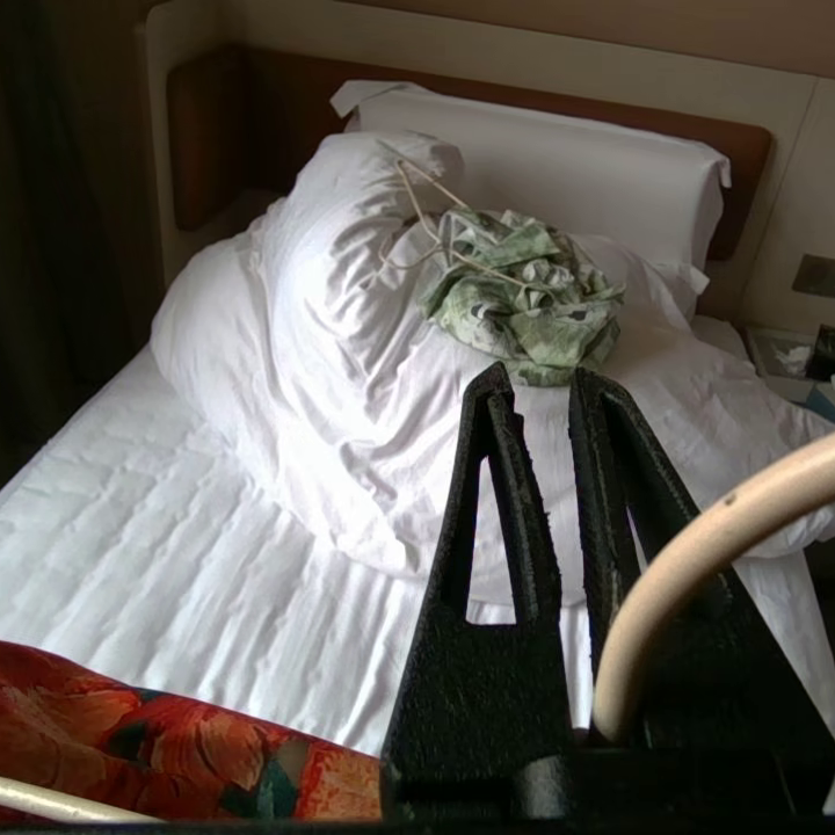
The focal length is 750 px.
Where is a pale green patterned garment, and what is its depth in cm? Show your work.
Location: (534, 320)
Opposite edges: (441, 238), (607, 354)
Size in pixels = sqrt((607 - 441)**2 + (354 - 238)**2) = 203 px
True size ~ 27.3 cm
Distance = focal length * true size / size in pixels = 750 * 27.3 / 203 = 100.9 cm
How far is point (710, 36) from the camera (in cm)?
141.0
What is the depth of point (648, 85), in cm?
143.7
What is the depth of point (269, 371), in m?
1.106
